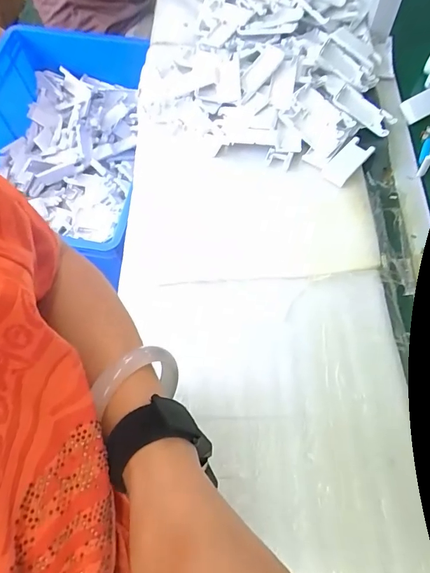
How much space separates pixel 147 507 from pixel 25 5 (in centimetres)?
257.1

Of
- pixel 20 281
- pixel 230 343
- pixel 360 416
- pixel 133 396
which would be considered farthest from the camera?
pixel 230 343

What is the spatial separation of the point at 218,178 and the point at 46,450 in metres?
0.514

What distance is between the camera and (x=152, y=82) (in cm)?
72.2

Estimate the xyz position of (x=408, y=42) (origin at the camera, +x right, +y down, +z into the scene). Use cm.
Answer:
(36.3, -45.9, 74.5)

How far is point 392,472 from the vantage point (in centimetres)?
43.8

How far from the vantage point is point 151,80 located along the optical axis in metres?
0.723

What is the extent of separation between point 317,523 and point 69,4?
113.2 cm

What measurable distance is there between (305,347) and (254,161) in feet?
1.001

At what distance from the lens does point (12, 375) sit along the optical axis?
6.99 inches

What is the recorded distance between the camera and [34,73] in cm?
96.8

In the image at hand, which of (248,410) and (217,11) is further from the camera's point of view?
(217,11)

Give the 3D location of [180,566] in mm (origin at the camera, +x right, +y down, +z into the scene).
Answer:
(-15, 121, 171)

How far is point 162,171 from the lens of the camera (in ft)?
2.158

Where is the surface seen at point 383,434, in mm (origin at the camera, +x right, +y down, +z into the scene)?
(194, 170, 454)

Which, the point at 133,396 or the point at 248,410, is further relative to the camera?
the point at 248,410

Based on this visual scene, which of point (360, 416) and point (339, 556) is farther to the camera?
point (360, 416)

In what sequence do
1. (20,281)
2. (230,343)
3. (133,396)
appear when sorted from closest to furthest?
(20,281)
(133,396)
(230,343)

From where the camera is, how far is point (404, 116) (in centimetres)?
68.3

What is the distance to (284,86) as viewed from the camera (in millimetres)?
647

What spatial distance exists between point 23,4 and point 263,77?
80.56 inches

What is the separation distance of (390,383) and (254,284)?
0.687ft

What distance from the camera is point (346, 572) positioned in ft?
1.295
